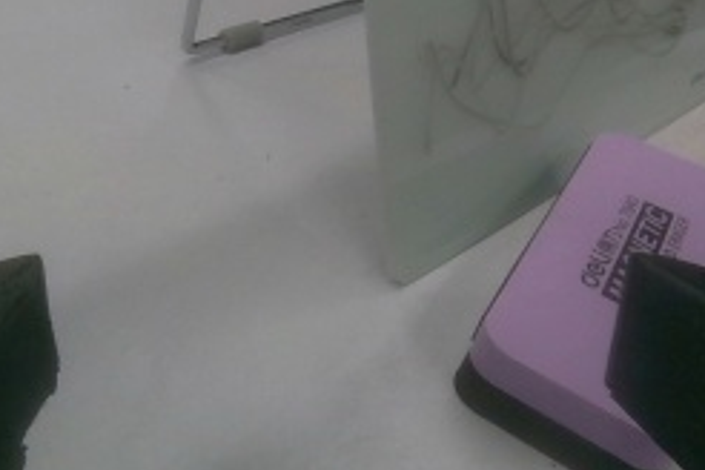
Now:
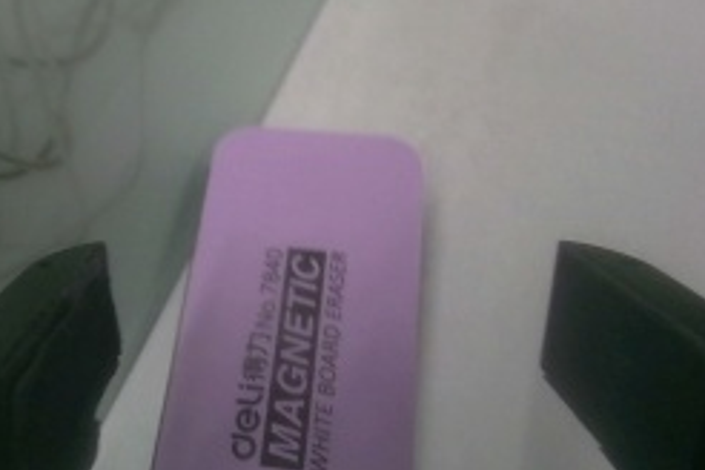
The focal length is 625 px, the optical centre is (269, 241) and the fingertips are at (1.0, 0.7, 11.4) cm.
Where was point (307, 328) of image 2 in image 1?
[651, 243]
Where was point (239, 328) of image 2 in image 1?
[598, 224]
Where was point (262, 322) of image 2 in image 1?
[617, 227]
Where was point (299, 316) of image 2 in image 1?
[646, 236]
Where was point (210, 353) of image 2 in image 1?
[572, 229]
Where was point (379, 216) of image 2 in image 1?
out of view
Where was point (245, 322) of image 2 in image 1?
[603, 223]
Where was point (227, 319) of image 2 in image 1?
[590, 215]
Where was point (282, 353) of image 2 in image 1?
[629, 248]
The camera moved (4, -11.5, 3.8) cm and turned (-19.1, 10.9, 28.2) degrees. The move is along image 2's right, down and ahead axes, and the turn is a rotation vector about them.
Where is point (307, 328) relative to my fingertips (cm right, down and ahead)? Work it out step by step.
In image 1: (651, 243)
Lens distortion: small
Corrected for the turn = (651, 243) rotated by (19.1, -10.9, -28.2) degrees = (441, -115)
Shift in y = -115 - 328 = -443 px
Pixels from centre = -115 - 241 = -356 px
Depth = (focal length * move down - pixels from centre * move ahead) / shift = (625 * (-11.5) - (-356) * 3.8) / (-443) = (-7187.5 - (-1352.8)) / (-443) = -5834.7 / (-443) = 13.2 cm
Right of the camera = (x - centre x) * depth / focal length = (307 - 269) * 13.2 / 625 = 0.8 cm
Down from the camera = (y - centre y) * depth / focal length = (328 - 241) * 13.2 / 625 = 1.8 cm
Offset = (right, down, depth) - fingertips = (0.8, 1.8, 13.2) - (1.0, 0.7, 11.4) = (-0.2, 1.1, 1.8) cm
Between the fingers? maybe
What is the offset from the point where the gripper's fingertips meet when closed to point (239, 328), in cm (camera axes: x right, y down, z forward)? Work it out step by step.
In image 1: (598, 224)
Lens distortion: small
Corrected for the turn = (598, 224) rotated by (19.1, -10.9, -28.2) degrees = (389, -112)
Shift in y = -112 - 328 = -440 px
Pixels from centre = -112 - 241 = -353 px
Depth = (focal length * move down - pixels from centre * move ahead) / shift = (625 * (-11.5) - (-353) * 3.8) / (-440) = (-7187.5 - (-1341.4)) / (-440) = -5846.1 / (-440) = 13.3 cm
Right of the camera = (x - centre x) * depth / focal length = (239 - 269) * 13.3 / 625 = -0.6 cm
Down from the camera = (y - centre y) * depth / focal length = (328 - 241) * 13.3 / 625 = 1.9 cm
Offset = (right, down, depth) - fingertips = (-0.6, 1.9, 13.3) - (1.0, 0.7, 11.4) = (-1.6, 1.2, 1.9) cm
Between the fingers? no
